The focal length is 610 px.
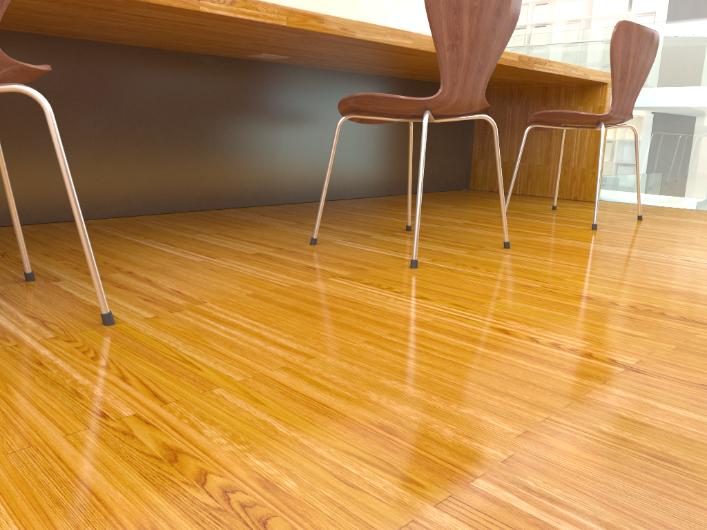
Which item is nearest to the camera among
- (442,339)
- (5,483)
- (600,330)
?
(5,483)

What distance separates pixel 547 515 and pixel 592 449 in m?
0.14

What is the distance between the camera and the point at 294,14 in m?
1.54

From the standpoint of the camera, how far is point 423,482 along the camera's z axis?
56 centimetres

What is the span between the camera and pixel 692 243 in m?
1.90

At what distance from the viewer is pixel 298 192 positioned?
2.59m

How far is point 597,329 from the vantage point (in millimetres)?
1020

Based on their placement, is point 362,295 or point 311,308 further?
point 362,295

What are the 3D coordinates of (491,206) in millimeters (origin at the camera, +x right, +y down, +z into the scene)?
(605, -256, 2689)

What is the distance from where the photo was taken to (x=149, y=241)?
5.43 ft

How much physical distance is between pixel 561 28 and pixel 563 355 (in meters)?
14.3

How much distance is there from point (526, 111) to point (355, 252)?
77.2 inches

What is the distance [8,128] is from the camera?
1777mm

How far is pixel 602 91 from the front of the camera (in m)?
2.88

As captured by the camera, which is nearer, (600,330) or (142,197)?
(600,330)

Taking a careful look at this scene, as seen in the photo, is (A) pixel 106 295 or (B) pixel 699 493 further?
(A) pixel 106 295

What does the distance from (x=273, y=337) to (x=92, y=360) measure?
26 cm

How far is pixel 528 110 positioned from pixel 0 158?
103 inches

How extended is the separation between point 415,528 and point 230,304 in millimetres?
675

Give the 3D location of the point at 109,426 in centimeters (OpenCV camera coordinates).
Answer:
(-26, 17, 64)

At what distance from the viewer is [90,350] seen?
0.86 meters

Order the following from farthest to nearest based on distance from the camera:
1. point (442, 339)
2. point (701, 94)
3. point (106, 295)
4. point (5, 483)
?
point (701, 94) → point (106, 295) → point (442, 339) → point (5, 483)

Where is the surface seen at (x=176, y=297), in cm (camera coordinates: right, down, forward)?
(-33, 6, 113)
